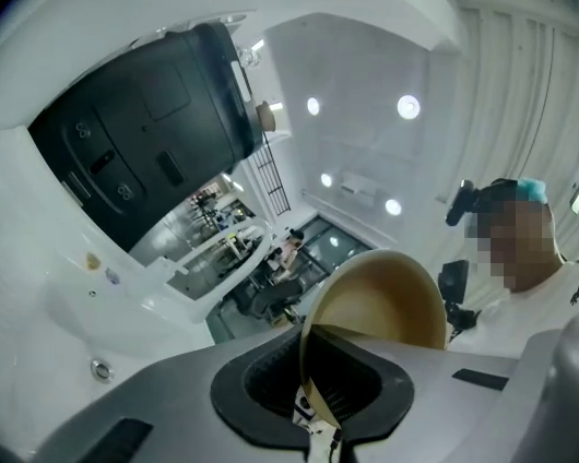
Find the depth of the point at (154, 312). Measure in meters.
It's 0.331 m away.
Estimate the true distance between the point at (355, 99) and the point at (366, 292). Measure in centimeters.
Roughly 453.5 cm in a straight line.
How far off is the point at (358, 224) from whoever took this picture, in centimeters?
The point at (358, 224) sits about 532.9 cm away.
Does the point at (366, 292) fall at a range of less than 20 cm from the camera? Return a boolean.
true
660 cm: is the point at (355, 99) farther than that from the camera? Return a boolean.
false
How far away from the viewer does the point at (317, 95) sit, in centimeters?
Somewhere near 382.1 cm.
